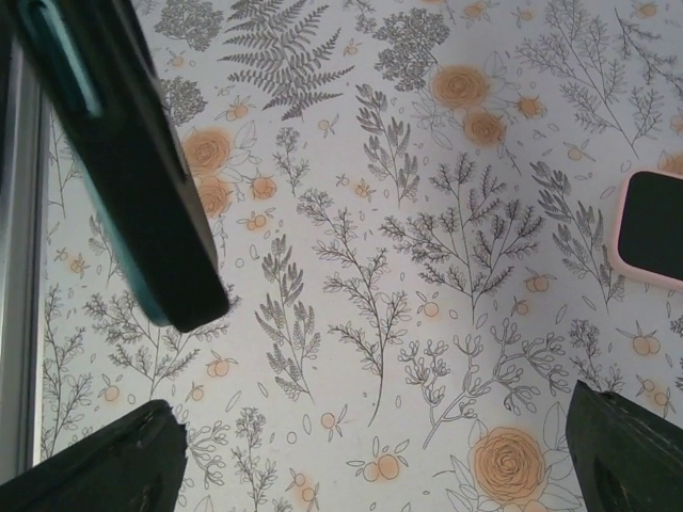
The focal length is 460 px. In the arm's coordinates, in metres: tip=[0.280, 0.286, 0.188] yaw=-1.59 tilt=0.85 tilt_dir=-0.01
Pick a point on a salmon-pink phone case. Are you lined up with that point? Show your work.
Salmon-pink phone case: pixel (616, 229)
Going straight down, the gripper lands at: (394, 445)
Gap right in the image: about 0.138 m
Gap up in the image: about 0.122 m
Image right, in the arm's axes = (cos(yaw), sin(yaw)) = (cos(-1.59), sin(-1.59)) = (-0.019, -1.000)
Image up, in the arm's axes = (-sin(yaw), cos(yaw)) = (1.000, -0.019)
Move = gap right * image right + gap up * image up = 0.138 * (-0.019, -1.000) + 0.122 * (1.000, -0.019) = (0.119, -0.140) m
Target = tip + move = (0.280, 0.286) + (0.119, -0.140) = (0.399, 0.146) m
Distance to move = sqrt(0.119^2 + (-0.140)^2) = 0.184 m
Lined up (within 0.02 m)? 0.184 >= 0.02, so no
